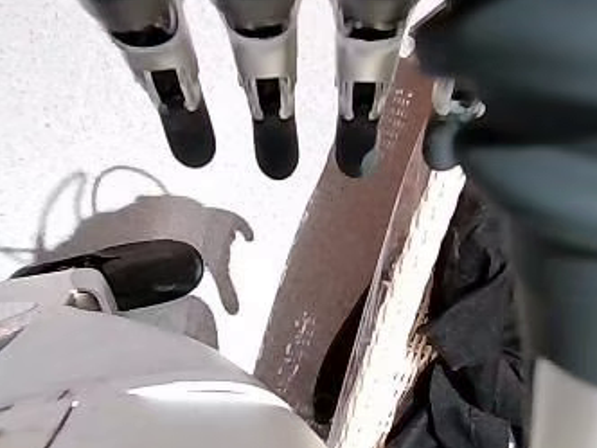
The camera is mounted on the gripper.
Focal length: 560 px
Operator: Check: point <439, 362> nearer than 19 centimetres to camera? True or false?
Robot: false
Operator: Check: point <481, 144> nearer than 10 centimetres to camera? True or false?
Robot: true
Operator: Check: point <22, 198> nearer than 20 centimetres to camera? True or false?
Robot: false
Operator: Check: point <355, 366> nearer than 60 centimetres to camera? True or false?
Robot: true
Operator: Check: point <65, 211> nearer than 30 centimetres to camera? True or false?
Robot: false
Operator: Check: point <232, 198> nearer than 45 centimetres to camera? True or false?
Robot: false
